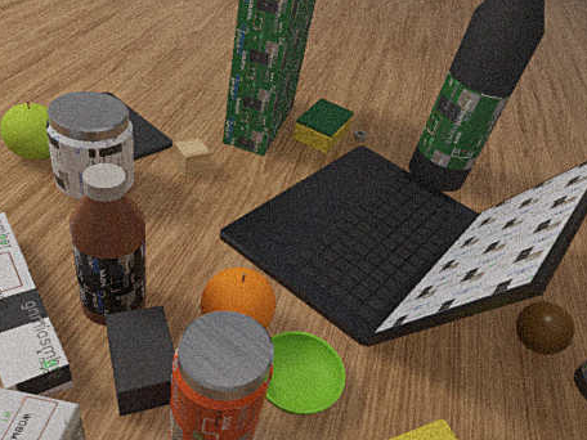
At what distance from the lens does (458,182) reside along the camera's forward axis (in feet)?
2.381

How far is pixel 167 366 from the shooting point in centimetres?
39.3

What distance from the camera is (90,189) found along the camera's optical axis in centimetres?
37.0

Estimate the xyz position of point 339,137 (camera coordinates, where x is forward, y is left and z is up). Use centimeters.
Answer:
(76.4, -7.0, 12.6)

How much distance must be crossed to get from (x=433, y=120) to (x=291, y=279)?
329 millimetres

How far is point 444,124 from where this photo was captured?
2.215 ft

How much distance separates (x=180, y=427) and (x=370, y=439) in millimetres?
171

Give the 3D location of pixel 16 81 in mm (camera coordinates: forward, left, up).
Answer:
(722, 391, 194)

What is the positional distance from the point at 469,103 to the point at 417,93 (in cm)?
34.2

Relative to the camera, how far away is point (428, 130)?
2.316 ft

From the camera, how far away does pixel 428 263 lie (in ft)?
1.924

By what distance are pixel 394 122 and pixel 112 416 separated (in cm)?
65.2

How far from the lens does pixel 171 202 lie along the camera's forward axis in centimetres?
59.6

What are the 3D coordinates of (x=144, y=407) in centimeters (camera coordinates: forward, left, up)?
(39.6, 12.0, -15.1)

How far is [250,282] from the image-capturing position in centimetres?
44.1

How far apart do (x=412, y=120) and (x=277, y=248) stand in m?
0.450

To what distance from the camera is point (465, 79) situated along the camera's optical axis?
2.078ft
